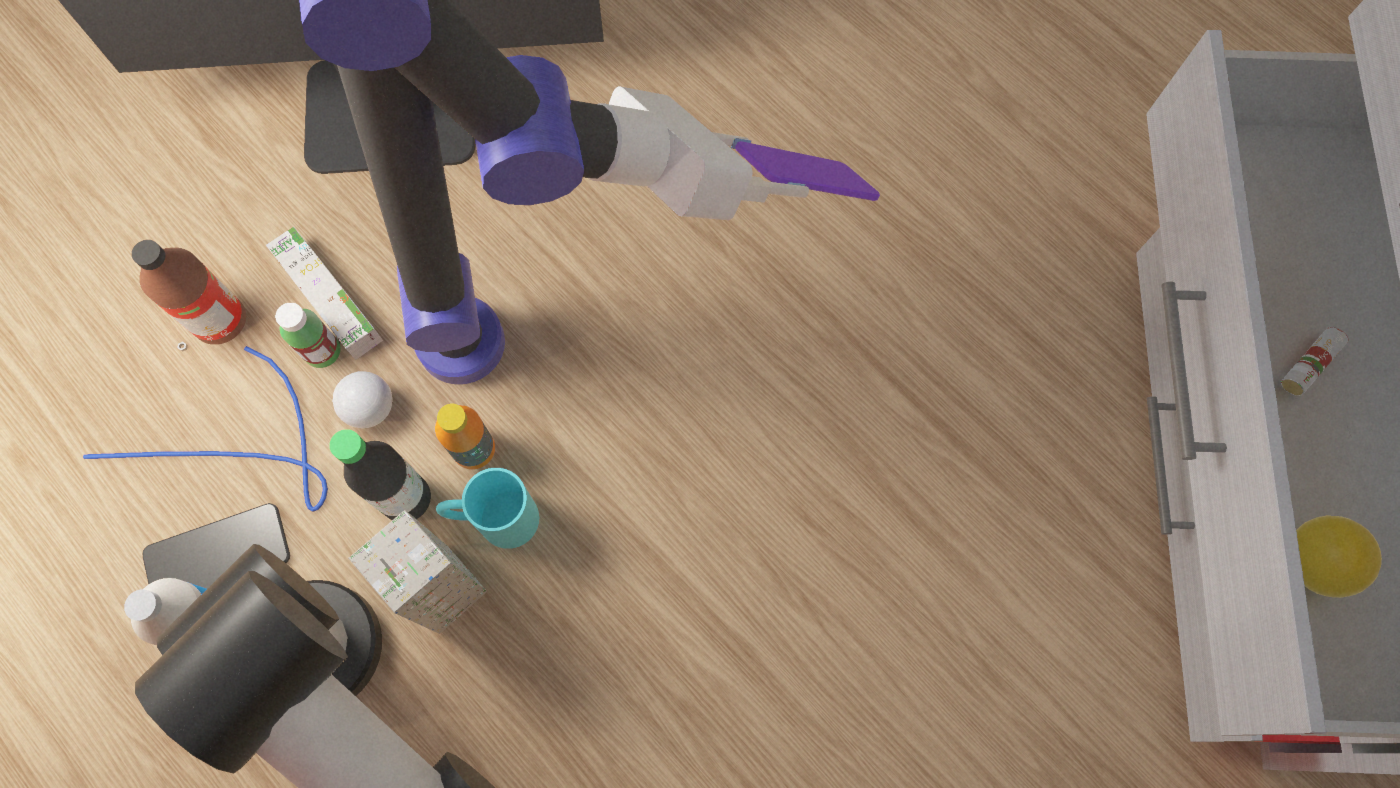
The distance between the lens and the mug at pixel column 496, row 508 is 4.1 ft.
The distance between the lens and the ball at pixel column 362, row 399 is 4.0 ft.
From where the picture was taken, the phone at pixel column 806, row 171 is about 3.5 ft away.
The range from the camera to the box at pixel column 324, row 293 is 4.2 ft.
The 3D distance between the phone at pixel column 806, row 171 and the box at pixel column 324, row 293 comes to 2.0 ft.
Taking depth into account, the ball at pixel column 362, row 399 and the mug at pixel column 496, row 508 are 0.6 ft apart.
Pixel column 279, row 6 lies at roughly 3.9 ft from the camera.
